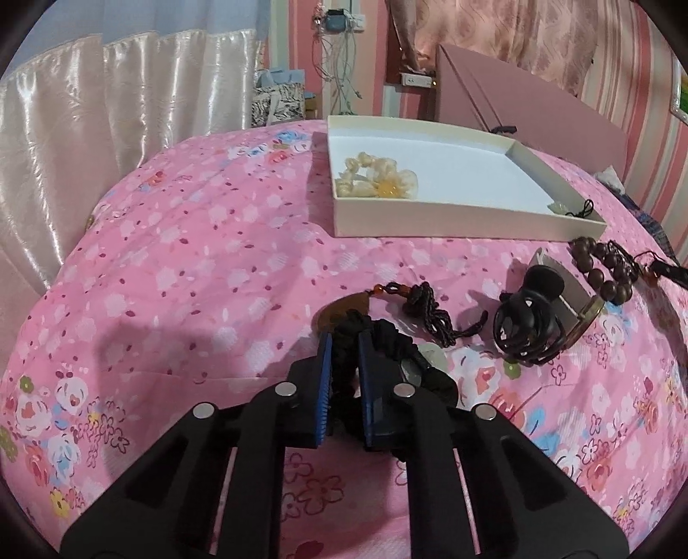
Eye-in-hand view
point (478, 318) distance to camera	147mm.
point (292, 458) depth estimate	93mm.
point (528, 170) camera range	323mm.
Distance (point (528, 170), point (159, 164))	563mm.
